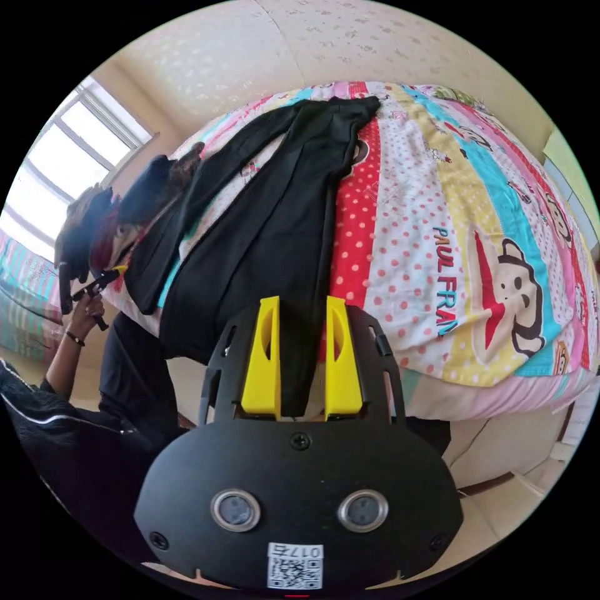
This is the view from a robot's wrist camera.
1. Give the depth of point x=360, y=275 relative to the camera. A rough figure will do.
Approximately 20 centimeters.
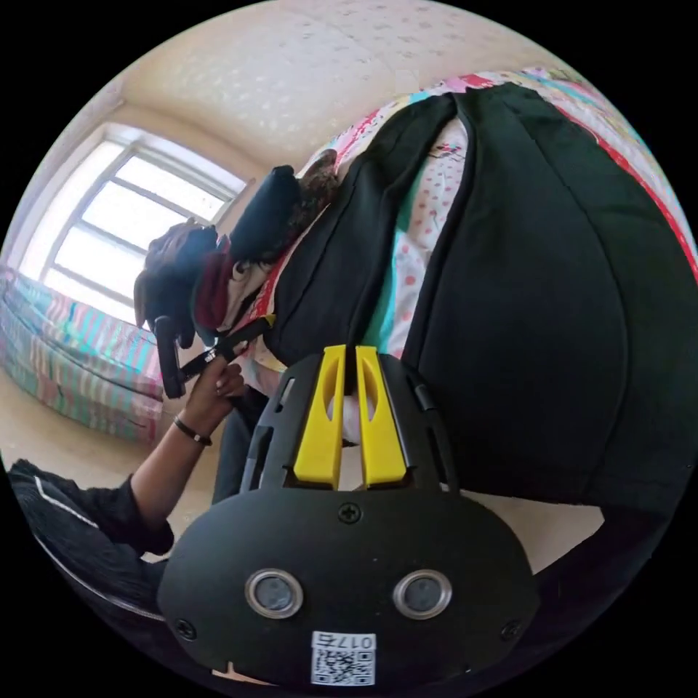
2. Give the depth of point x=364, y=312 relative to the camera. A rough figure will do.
Approximately 20 centimeters.
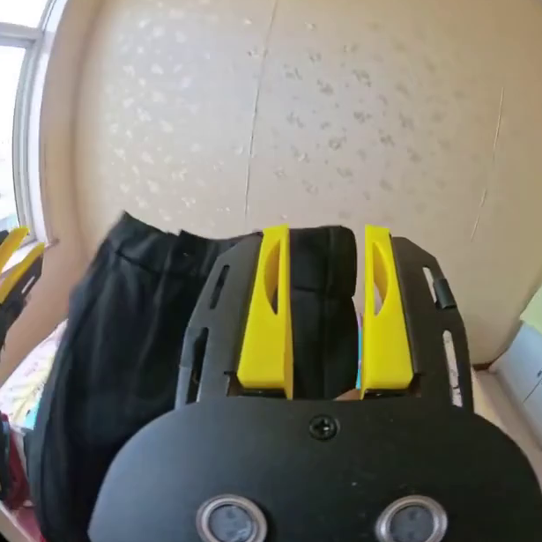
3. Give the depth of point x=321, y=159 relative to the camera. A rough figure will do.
Approximately 122 centimeters.
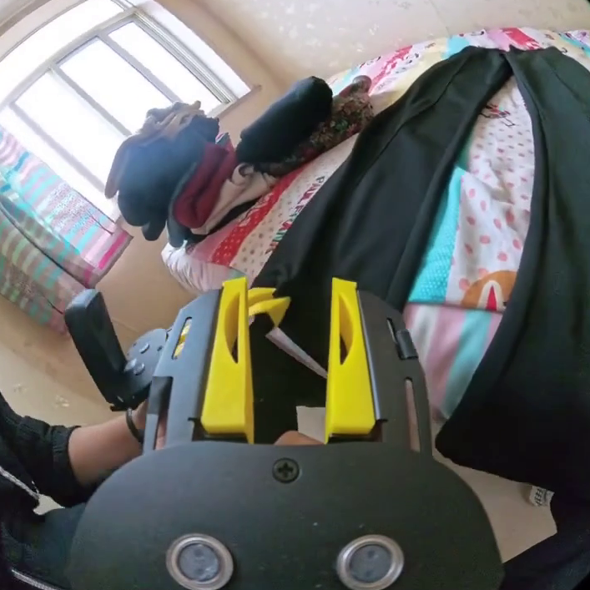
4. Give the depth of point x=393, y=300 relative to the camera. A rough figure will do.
Approximately 19 centimeters.
